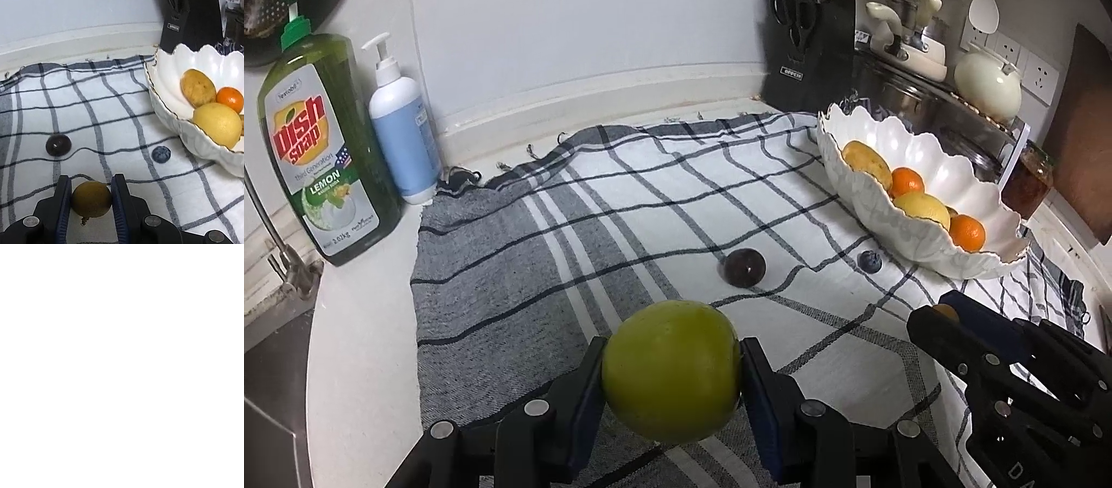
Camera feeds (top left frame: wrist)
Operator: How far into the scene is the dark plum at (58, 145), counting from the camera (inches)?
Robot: Roughly 9.1 inches.
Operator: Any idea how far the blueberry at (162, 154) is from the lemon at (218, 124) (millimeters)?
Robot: Best guess: 71 millimeters.
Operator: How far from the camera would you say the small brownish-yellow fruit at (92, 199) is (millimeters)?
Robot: Somewhere near 107 millimeters.
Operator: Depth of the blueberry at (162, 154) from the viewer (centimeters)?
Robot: It's about 23.2 centimeters away.
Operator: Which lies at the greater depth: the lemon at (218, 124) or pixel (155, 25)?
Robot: Pixel (155, 25), it's more distant.
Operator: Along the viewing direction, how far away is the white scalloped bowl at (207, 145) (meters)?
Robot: It's roughly 0.178 meters from the lens.
